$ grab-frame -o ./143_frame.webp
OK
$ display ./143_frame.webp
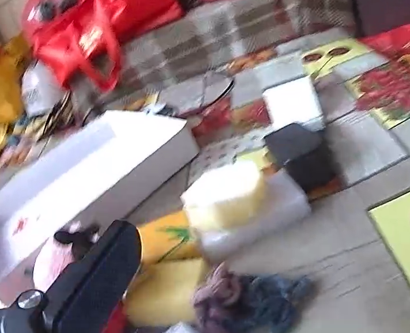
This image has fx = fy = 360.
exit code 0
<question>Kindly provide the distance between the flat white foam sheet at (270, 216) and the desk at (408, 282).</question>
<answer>Approx. 0.115 m</answer>
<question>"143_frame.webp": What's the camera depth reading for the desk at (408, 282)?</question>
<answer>Approx. 0.174 m</answer>
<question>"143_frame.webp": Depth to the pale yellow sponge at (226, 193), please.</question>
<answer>Approx. 0.256 m</answer>
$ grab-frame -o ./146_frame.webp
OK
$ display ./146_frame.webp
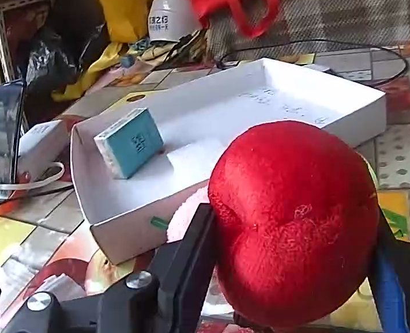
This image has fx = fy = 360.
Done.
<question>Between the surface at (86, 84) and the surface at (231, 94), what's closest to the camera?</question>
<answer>The surface at (231, 94)</answer>
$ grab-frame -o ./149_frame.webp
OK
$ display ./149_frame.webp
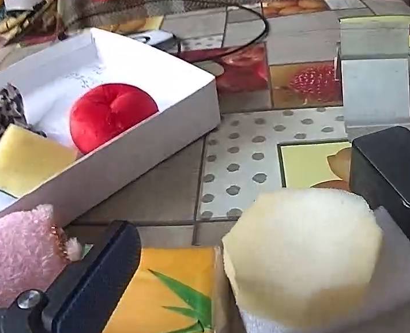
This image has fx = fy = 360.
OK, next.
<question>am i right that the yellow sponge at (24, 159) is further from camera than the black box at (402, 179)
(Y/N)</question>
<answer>Y</answer>
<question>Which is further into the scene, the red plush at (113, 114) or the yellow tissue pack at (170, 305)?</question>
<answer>The red plush</answer>
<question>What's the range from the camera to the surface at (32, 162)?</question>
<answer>Approx. 0.217 m</answer>
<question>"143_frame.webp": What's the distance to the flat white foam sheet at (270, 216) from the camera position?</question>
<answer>Approx. 0.263 m</answer>
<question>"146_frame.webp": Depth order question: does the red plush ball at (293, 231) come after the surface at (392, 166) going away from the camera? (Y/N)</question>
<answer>N</answer>
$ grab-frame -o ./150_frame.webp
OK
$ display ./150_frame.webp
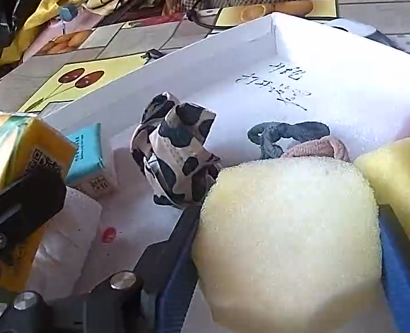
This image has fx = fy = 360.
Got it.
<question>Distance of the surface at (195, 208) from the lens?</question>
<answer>Approx. 0.121 m</answer>
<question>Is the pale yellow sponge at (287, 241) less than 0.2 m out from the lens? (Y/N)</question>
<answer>Y</answer>
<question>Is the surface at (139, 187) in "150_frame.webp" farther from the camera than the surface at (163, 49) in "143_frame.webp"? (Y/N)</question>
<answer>N</answer>
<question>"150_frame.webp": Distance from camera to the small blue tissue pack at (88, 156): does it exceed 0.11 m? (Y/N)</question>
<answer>Y</answer>
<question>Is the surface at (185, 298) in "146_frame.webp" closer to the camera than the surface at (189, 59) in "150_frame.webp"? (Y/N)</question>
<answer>Y</answer>
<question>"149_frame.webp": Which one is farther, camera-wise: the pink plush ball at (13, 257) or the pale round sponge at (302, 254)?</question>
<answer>The pink plush ball</answer>
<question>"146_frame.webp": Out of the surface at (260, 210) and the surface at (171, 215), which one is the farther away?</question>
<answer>The surface at (171, 215)</answer>
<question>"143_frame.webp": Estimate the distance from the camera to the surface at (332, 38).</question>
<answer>Approx. 0.589 m</answer>
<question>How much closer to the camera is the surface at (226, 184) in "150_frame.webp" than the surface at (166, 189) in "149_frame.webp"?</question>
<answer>0.121 m</answer>
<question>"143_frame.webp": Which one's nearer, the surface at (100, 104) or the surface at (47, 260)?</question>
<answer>The surface at (47, 260)</answer>
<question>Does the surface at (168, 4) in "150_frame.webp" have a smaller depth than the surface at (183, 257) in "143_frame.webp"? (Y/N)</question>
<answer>N</answer>
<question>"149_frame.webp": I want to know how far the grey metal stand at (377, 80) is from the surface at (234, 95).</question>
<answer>Approx. 0.132 m</answer>
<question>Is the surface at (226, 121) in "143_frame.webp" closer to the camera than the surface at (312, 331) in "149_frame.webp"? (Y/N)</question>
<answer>N</answer>
